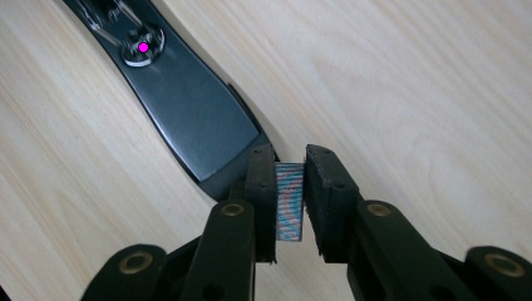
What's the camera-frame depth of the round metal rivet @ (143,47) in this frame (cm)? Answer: Approx. 15.4 centimetres.
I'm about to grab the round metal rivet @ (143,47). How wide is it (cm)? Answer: Approx. 2.9 centimetres.
